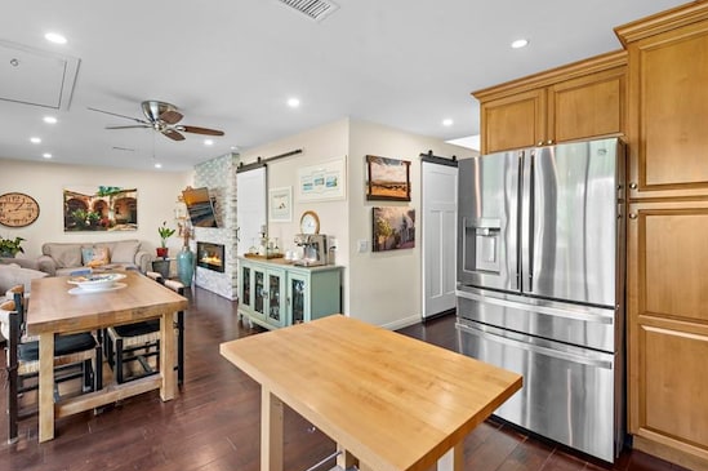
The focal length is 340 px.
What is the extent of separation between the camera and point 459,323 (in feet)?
8.80

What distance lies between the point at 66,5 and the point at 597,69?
3.27 metres

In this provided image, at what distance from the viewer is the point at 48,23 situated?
1863mm

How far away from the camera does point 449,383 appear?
1.20m

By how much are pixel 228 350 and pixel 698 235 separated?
2461 mm

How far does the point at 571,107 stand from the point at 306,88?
206 centimetres

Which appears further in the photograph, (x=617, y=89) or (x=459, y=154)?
(x=459, y=154)

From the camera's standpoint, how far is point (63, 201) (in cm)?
656

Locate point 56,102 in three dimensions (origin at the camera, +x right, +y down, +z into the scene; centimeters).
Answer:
(-282, -126, 305)

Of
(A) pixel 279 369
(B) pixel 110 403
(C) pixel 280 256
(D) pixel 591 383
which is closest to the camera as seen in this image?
(A) pixel 279 369

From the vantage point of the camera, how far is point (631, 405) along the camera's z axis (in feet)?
6.96

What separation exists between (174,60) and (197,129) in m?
0.90

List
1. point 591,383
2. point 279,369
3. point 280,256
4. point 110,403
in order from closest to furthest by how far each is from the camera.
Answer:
point 279,369
point 591,383
point 110,403
point 280,256

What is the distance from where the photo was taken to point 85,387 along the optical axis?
2.73 meters

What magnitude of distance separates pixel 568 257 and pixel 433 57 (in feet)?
5.22

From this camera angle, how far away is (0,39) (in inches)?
78.6

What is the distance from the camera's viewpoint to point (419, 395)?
1.12 m

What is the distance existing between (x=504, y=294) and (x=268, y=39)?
2304 mm

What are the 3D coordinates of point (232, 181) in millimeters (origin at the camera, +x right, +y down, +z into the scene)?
(-2126, -952, 5820)

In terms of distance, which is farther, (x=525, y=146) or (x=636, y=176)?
(x=525, y=146)

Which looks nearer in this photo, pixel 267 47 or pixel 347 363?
pixel 347 363

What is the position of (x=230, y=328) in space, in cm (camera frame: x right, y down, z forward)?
(-162, 120, 441)

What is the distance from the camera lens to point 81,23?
1.88 metres
